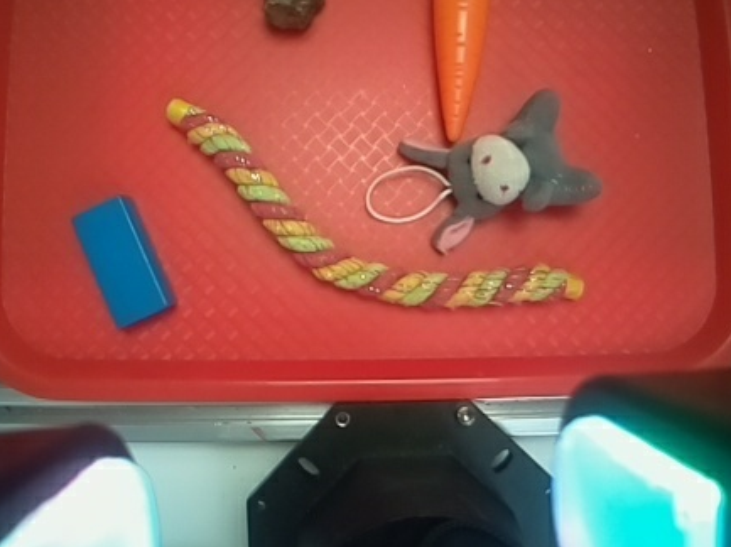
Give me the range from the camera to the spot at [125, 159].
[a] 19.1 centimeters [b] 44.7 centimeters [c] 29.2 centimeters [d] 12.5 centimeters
c
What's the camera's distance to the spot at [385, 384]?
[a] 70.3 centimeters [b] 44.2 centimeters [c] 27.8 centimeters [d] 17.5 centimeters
c
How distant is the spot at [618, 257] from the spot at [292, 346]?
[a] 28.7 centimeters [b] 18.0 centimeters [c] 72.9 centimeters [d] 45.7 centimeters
b
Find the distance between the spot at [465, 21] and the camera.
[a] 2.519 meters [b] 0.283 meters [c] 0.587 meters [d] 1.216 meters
b
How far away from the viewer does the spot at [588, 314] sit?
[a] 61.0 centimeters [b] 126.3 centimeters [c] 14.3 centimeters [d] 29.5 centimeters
d
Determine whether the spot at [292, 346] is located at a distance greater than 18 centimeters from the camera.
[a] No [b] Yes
b
